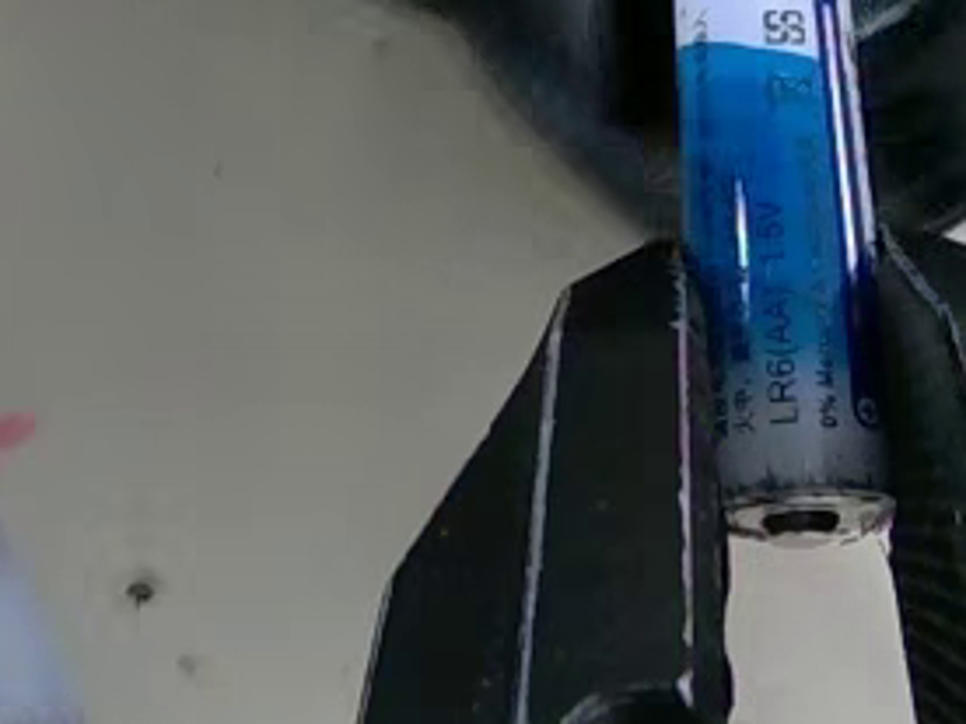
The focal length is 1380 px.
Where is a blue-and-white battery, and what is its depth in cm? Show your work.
Position in the image: (778, 222)
Opposite edges: (683, 215), (868, 206)
Span in pixels = √((868 − 683)² + (215 − 206)²) = 185 px
Real span ≈ 1.3 cm
Depth = focal length × real span ÷ span in pixels = 1380 × 1.3 ÷ 185 = 9.7 cm
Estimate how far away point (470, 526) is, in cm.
6.7
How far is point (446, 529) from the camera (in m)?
0.067
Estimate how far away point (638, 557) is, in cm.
6.3
